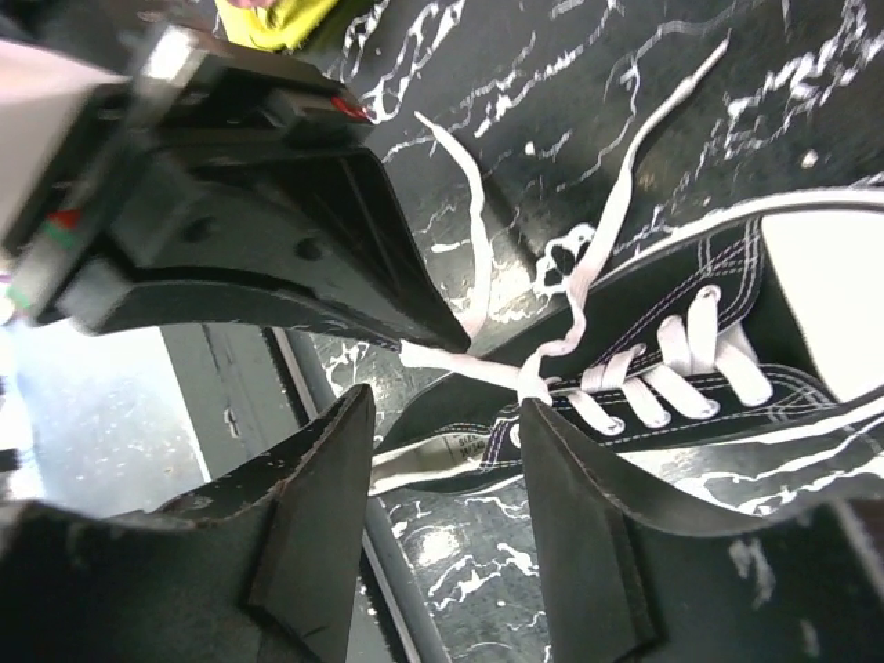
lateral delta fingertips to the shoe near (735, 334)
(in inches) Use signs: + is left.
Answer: -4.1
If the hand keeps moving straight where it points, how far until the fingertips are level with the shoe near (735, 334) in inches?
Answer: 1.6
